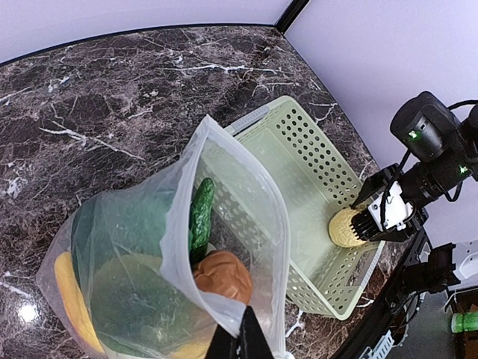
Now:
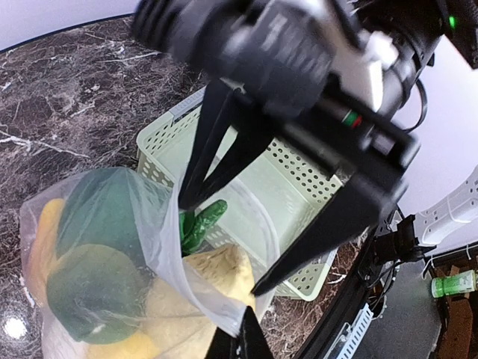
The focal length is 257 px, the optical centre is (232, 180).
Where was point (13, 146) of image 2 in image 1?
[67, 139]
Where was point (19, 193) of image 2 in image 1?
[70, 185]
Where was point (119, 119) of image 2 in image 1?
[175, 126]
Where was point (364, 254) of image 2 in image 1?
[393, 282]
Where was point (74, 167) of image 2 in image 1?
[128, 167]
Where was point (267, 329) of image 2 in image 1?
[295, 344]
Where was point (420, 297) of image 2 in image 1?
[440, 330]
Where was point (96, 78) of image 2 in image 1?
[155, 84]
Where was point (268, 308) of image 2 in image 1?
[299, 324]
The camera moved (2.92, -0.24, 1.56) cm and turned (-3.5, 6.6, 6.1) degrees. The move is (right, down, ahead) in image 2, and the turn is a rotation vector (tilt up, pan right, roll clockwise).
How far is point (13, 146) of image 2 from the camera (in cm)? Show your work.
Match in image 1: (67, 139)
Lens distortion: too large to triangulate
Estimated depth: about 25.9 cm
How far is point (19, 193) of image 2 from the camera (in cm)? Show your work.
Match in image 1: (70, 185)
Lens distortion: too large to triangulate
Estimated depth: about 24.6 cm
